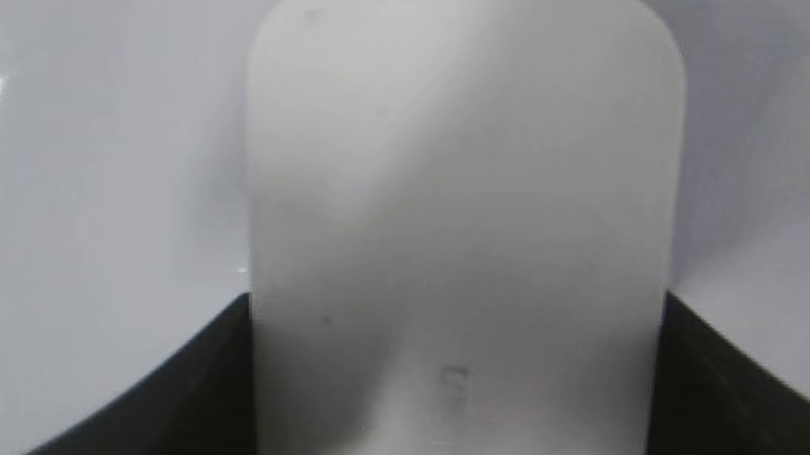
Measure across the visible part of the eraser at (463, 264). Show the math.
Actual size ≈ 6.0 cm
Endpoints: (251, 263), (668, 265)
Size in pixels = sqrt((668 - 251)^2 + (265 - 263)^2) = 417 px
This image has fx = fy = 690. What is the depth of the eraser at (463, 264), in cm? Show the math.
Depth = focal length * actual size / size in pixels = 690 * 6.0 / 417 = 9.9 cm
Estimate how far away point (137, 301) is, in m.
0.16
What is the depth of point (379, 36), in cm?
9.6
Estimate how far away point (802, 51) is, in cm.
14.0
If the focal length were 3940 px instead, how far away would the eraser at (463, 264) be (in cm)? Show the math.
Depth = focal length * actual size / size in pixels = 3940 * 6.0 / 417 = 56.7 cm
